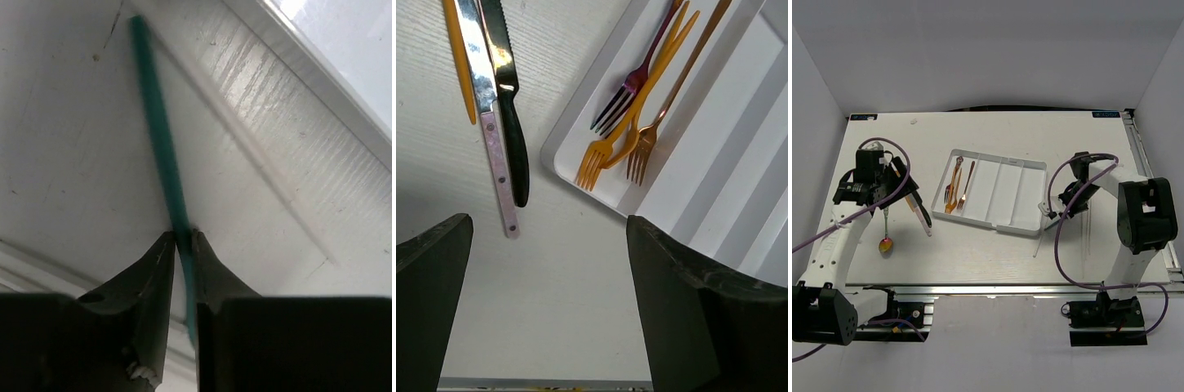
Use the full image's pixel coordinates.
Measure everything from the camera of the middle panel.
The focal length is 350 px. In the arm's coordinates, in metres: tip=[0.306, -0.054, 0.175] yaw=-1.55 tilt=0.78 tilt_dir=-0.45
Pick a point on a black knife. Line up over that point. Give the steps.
Black knife: pixel (509, 102)
Spot straight below the gripper: (478, 168)
Offset right in the image ≈ 0.027 m
Offset up in the image ≈ 0.054 m
Image right, in the arm's axes = (cos(yaw), sin(yaw)) = (cos(-1.55), sin(-1.55)) = (0.021, -1.000)
Image up, in the arm's axes = (-sin(yaw), cos(yaw)) = (1.000, 0.021)
Move = offset right × image right + offset up × image up = 0.027 × (0.021, -1.000) + 0.054 × (1.000, 0.021) = (0.055, -0.026) m
Target = tip + move = (0.306, -0.054) + (0.055, -0.026) = (0.361, -0.080) m
Distance to move = √(0.055² + (-0.026)²) = 0.061 m
Lined up before the move (within 0.02 m)? 0.061 ≥ 0.02, so no
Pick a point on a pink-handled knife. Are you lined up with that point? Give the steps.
Pink-handled knife: pixel (492, 137)
Spot straight below the gripper: (478, 168)
Offset right in the image ≈ 0.011 m
Offset up in the image ≈ 0.027 m
Image right, in the arm's axes = (cos(yaw), sin(yaw)) = (cos(-1.55), sin(-1.55)) = (0.021, -1.000)
Image up, in the arm's axes = (-sin(yaw), cos(yaw)) = (1.000, 0.021)
Move = offset right × image right + offset up × image up = 0.011 × (0.021, -1.000) + 0.027 × (1.000, 0.021) = (0.027, -0.010) m
Target = tip + move = (0.306, -0.054) + (0.027, -0.010) = (0.333, -0.064) m
Distance to move = √(0.027² + (-0.010)²) = 0.029 m
Lined up (within 0.02 m)? 0.029 ≥ 0.02, so no
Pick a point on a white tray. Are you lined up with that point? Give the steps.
White tray: pixel (576, 118)
Spot straight below the gripper: (478, 168)
Offset right in the image ≈ 0.074 m
Offset up in the image ≈ 0.041 m
Image right, in the arm's axes = (cos(yaw), sin(yaw)) = (cos(-1.55), sin(-1.55)) = (0.021, -1.000)
Image up, in the arm's axes = (-sin(yaw), cos(yaw)) = (1.000, 0.021)
Move = offset right × image right + offset up × image up = 0.074 × (0.021, -1.000) + 0.041 × (1.000, 0.021) = (0.043, -0.073) m
Target = tip + move = (0.306, -0.054) + (0.043, -0.073) = (0.349, -0.127) m
Distance to move = √(0.043² + (-0.073)²) = 0.085 m
Lined up (within 0.02 m)? 0.085 ≥ 0.02, so no
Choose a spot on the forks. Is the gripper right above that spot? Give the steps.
Forks: pixel (628, 117)
Spot straight below the gripper: (478, 168)
Offset right in the image ≈ 0.128 m
Offset up in the image ≈ 0.042 m
Image right, in the arm's axes = (cos(yaw), sin(yaw)) = (cos(-1.55), sin(-1.55)) = (0.021, -1.000)
Image up, in the arm's axes = (-sin(yaw), cos(yaw)) = (1.000, 0.021)
Move = offset right × image right + offset up × image up = 0.128 × (0.021, -1.000) + 0.042 × (1.000, 0.021) = (0.045, -0.127) m
Target = tip + move = (0.306, -0.054) + (0.045, -0.127) = (0.351, -0.181) m
Distance to move = √(0.045² + (-0.127)²) = 0.135 m
Lined up (within 0.02 m)? 0.135 ≥ 0.02, so no
